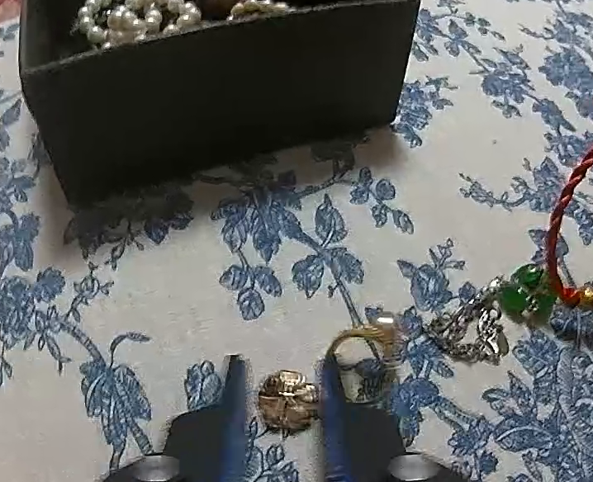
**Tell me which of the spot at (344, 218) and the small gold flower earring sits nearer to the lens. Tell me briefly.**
Looks like the small gold flower earring.

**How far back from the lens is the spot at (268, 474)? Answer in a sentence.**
It's about 116 millimeters away.

